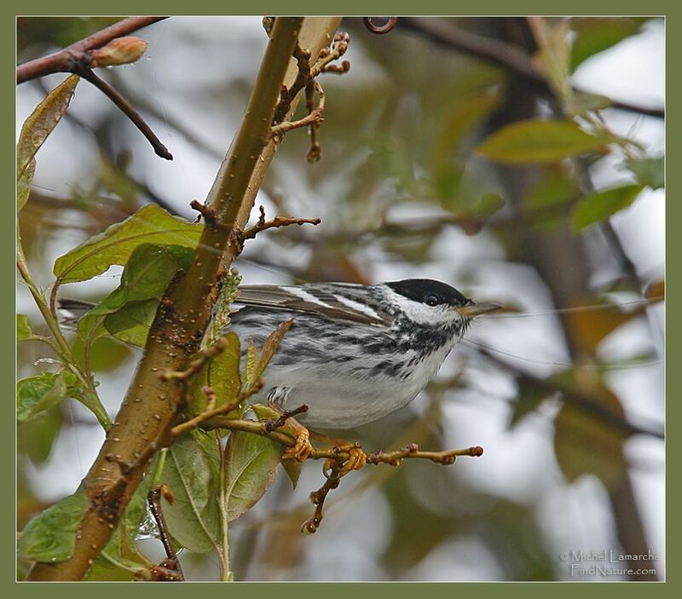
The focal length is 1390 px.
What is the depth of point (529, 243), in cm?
62.6
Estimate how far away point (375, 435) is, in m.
0.577
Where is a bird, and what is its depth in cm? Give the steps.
Position in the image: (346, 343)
Edge pixels: (66, 323), (499, 306)
Size in the image = sqrt((499 - 66)**2 + (323 - 306)**2) = 433 px
True size ~ 14.4 cm
Depth = focal length * true size / size in the image = 1390 * 14.4 / 433 = 46.2 cm
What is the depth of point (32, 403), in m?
0.324
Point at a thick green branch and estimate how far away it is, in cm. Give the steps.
Position in the image: (187, 307)
Edge pixels: (72, 579), (307, 21)
Size in the image = sqrt((307 - 72)**2 + (579 - 21)**2) = 605 px
True size ~ 13.9 cm
Depth = focal length * true size / size in the image = 1390 * 13.9 / 605 = 31.9 cm
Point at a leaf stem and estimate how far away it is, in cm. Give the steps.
Position in the image: (60, 340)
Edge pixels: (18, 226), (106, 429)
Size in the image = sqrt((106 - 18)**2 + (429 - 226)**2) = 221 px
True size ~ 5.2 cm
Depth = focal length * true size / size in the image = 1390 * 5.2 / 221 = 32.7 cm
